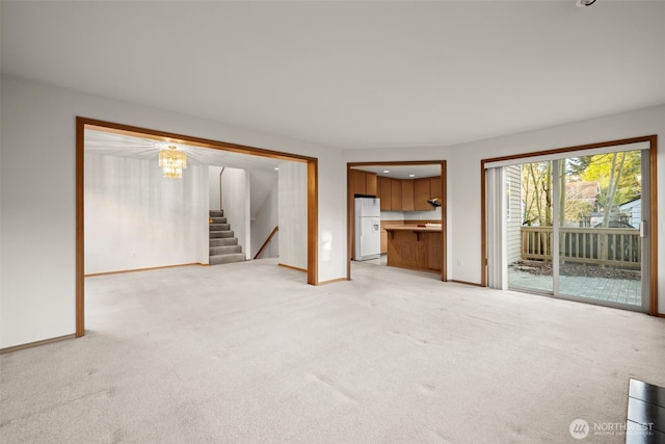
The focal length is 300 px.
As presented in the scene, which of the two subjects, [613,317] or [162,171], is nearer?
[613,317]

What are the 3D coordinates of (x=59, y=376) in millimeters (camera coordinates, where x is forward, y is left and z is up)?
(2215, 2042, -1159)

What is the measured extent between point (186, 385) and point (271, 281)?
3.43m

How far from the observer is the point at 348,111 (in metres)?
3.60

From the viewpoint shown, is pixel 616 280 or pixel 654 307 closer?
pixel 654 307

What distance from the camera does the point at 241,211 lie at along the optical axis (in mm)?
8688

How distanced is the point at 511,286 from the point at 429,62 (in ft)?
13.3

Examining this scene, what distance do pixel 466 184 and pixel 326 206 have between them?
2502 millimetres

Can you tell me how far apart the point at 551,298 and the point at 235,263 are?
6608 millimetres

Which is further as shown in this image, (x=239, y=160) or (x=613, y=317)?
(x=239, y=160)

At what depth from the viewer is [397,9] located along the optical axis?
1806 millimetres

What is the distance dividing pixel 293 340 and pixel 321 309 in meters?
1.00

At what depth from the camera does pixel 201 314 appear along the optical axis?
143 inches

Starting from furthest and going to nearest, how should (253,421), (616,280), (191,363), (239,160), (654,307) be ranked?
(239,160) > (616,280) > (654,307) > (191,363) > (253,421)

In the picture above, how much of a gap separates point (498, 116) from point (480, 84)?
1188 mm

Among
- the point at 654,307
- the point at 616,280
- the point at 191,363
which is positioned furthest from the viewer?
the point at 616,280

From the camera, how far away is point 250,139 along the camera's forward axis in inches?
171

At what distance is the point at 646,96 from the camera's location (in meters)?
3.17

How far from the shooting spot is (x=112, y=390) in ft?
6.67

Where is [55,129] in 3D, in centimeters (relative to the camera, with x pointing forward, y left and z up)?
(288, 269, 90)

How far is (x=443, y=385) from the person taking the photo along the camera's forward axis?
2.08 metres

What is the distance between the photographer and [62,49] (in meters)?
2.24

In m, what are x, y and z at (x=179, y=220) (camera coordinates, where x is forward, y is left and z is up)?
(7.43, 3.85, 0.03)
